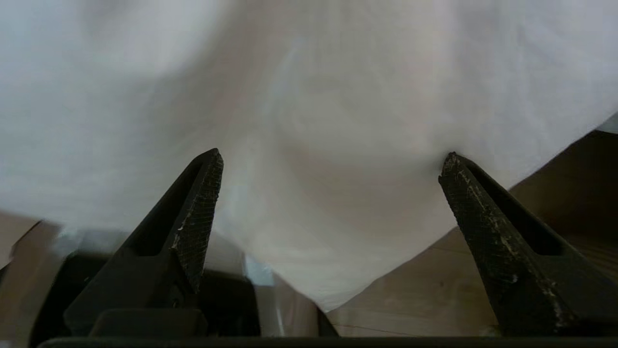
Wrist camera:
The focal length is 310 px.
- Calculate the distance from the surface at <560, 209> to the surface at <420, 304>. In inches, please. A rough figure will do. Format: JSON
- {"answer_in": 15}
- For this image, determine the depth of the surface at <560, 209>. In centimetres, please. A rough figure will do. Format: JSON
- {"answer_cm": 70}
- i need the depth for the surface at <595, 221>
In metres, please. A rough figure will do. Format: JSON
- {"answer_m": 0.69}
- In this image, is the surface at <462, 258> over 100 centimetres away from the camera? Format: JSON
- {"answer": false}
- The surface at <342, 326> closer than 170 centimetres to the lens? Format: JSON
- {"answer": true}
